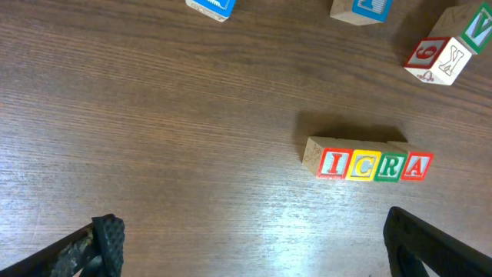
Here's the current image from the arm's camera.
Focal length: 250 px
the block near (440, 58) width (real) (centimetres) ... 4.3
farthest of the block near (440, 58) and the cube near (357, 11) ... block
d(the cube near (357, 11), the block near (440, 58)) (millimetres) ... 89
